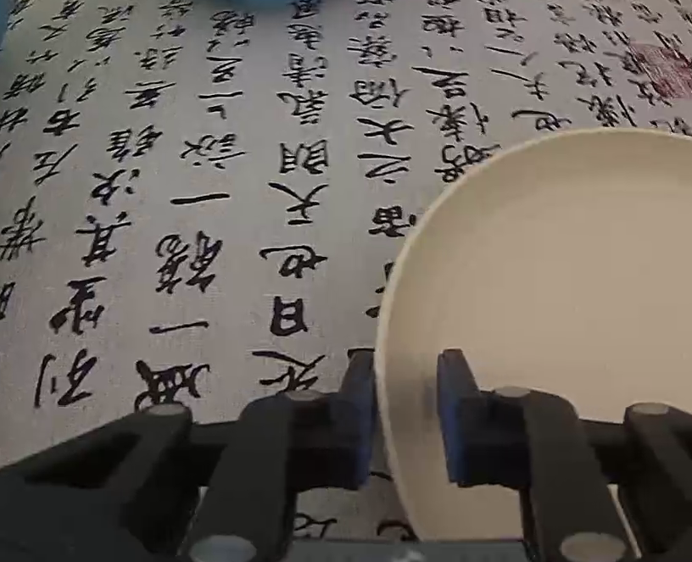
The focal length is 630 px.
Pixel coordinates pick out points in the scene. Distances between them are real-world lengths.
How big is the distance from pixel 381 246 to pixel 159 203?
81 millimetres

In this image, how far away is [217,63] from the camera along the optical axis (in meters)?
0.272

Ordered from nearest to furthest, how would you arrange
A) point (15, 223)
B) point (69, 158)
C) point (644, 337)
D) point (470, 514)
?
point (470, 514) < point (644, 337) < point (15, 223) < point (69, 158)

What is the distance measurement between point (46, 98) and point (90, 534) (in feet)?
0.801

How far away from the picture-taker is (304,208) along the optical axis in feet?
0.729

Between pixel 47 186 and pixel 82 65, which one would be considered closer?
pixel 47 186

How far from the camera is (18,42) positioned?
281 mm

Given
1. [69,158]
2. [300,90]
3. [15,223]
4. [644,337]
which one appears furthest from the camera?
[300,90]

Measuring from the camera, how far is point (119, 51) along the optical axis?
277 millimetres

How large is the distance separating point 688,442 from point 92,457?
0.284 feet

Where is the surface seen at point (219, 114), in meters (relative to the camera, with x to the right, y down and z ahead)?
(-0.053, -0.067, 0.251)

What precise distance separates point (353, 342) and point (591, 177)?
0.322ft

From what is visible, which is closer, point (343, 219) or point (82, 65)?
point (343, 219)

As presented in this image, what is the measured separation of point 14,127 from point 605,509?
10.38 inches

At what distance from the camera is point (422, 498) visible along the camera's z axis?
0.451 ft

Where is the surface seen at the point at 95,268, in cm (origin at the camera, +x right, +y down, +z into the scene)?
(-8.4, -0.3, 20.1)

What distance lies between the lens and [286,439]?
8.8 centimetres

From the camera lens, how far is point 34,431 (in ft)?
0.543

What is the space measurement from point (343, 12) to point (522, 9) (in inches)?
4.01

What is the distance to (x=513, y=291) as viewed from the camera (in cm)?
18.9

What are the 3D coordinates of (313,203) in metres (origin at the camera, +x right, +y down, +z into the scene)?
(-0.012, -0.027, 0.224)

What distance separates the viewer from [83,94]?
257mm

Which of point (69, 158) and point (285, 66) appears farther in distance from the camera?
point (285, 66)
